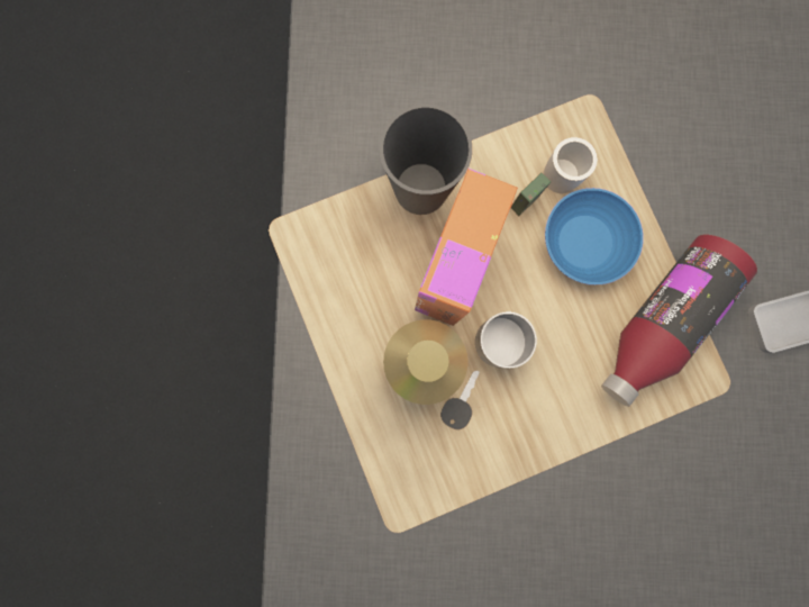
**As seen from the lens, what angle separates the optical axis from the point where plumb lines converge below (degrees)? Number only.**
6

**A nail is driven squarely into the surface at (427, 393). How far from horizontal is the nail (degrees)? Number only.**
38

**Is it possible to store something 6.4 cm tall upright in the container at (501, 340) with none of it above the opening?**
No.

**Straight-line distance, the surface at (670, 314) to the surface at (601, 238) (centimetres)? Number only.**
10.2

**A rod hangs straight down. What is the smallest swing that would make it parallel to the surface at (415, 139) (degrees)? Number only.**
6

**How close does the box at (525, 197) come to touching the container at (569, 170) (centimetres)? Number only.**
1.2

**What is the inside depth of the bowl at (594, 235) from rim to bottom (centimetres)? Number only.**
2.6

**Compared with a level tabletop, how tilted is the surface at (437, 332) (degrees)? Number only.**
53

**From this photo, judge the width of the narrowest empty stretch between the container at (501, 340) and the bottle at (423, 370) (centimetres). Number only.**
1.9

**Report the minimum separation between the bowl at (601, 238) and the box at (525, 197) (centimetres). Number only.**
1.7

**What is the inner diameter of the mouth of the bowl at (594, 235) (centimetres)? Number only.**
8.6

